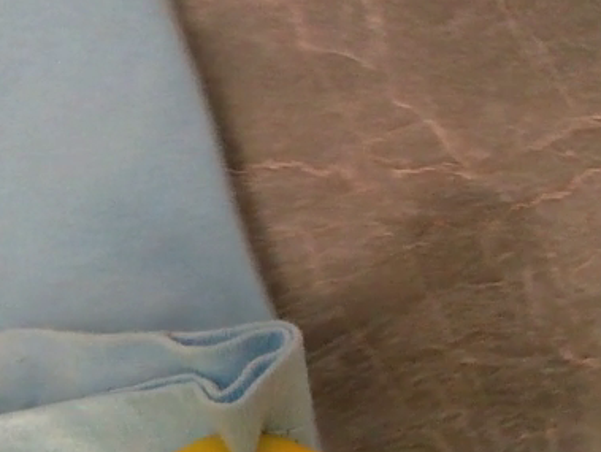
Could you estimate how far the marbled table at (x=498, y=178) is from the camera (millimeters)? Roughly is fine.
approximately 128 mm
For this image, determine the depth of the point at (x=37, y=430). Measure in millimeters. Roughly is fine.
approximately 130 mm
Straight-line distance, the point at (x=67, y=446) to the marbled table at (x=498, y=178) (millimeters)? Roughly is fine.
approximately 107 mm
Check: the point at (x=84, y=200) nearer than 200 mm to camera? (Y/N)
Y
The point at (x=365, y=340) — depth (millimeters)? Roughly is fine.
approximately 133 mm
